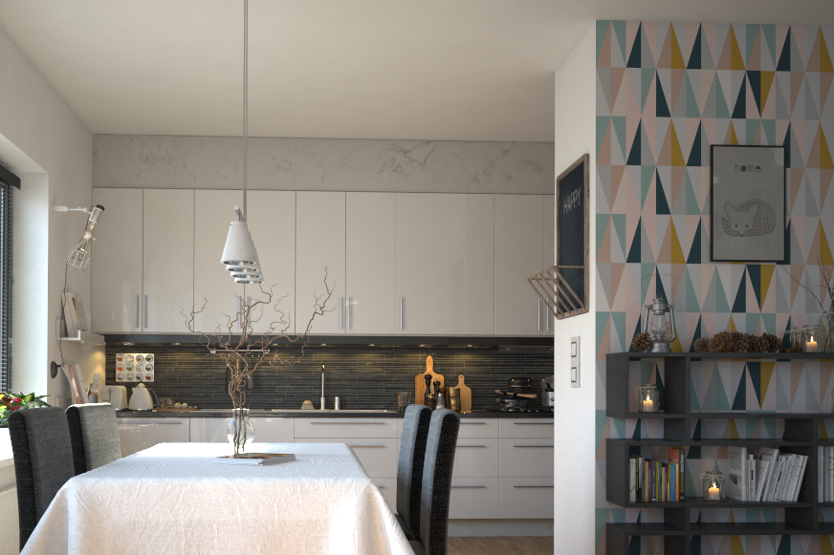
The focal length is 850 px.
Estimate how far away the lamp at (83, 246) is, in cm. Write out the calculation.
Opposite edges: (81, 207), (81, 269)
Actual size ≈ 36.9 cm
Apparent size = 269 − 207 = 62 px
Depth = focal length × actual size ÷ apparent size = 850 × 36.9 ÷ 62 = 505.9 cm
